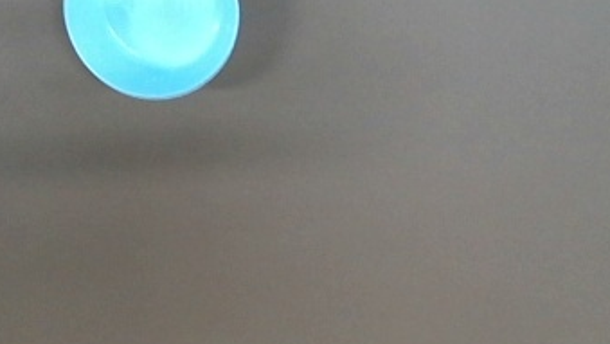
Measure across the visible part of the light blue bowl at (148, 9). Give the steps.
True size ≈ 12.1 cm
Endpoints: (63, 9), (238, 9)
Size in pixels = 238 − 63 = 175 px
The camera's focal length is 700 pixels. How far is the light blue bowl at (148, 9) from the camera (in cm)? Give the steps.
Distance from the camera = focal length × true size ÷ size in pixels = 700 × 12.1 ÷ 175 = 48.4 cm
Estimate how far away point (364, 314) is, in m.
0.580
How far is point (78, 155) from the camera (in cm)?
55.2
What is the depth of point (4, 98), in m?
0.541
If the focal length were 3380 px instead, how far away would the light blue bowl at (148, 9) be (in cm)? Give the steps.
Distance from the camera = focal length × true size ÷ size in pixels = 3380 × 12.1 ÷ 175 = 233.7 cm
